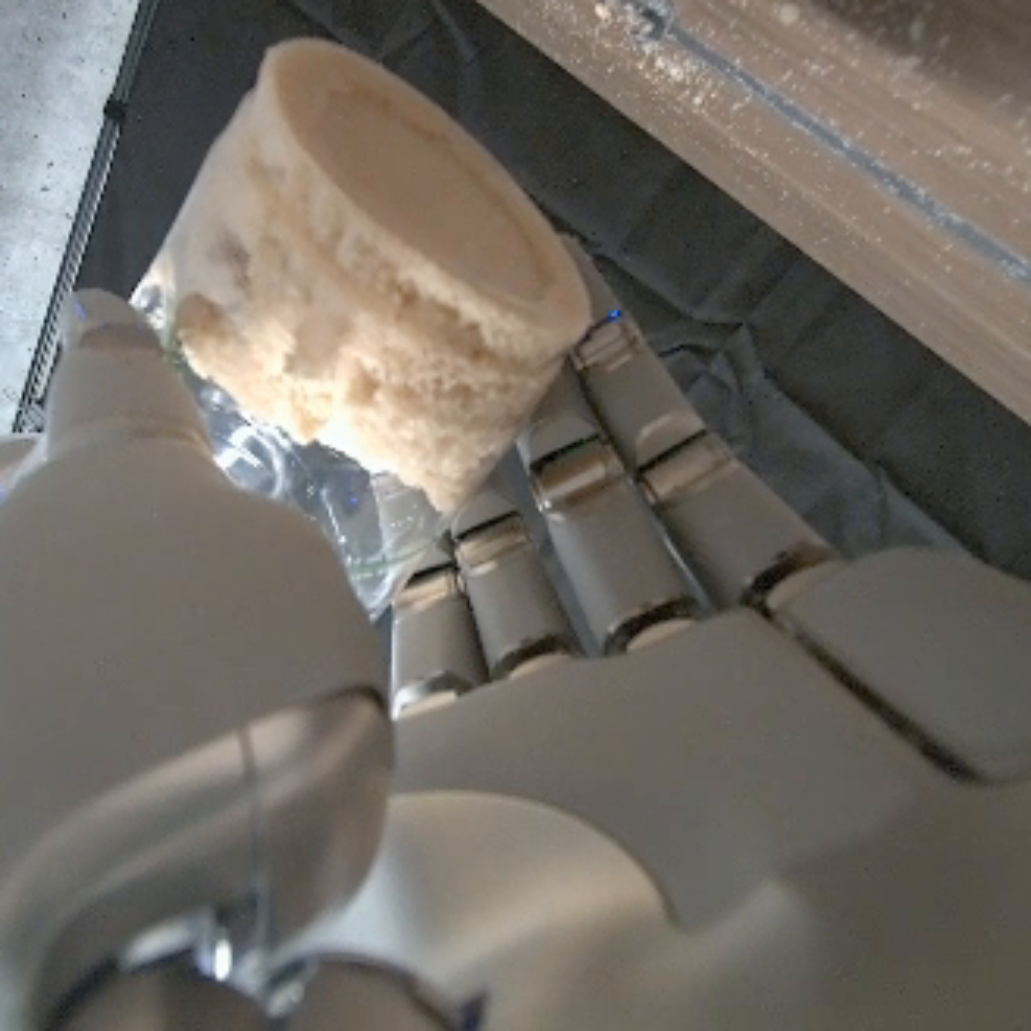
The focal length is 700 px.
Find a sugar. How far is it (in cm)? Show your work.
Pixel: (368, 299)
Opposite edges: (204, 163), (536, 398)
Span in the image = √((536 - 204)² + (398 - 163)²) = 407 px
Real span ≈ 5.8 cm
Depth = focal length × real span / span in the image = 700 × 5.8 / 407 = 10.0 cm
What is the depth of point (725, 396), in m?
0.50
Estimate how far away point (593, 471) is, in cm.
11.1
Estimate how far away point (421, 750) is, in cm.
6.3
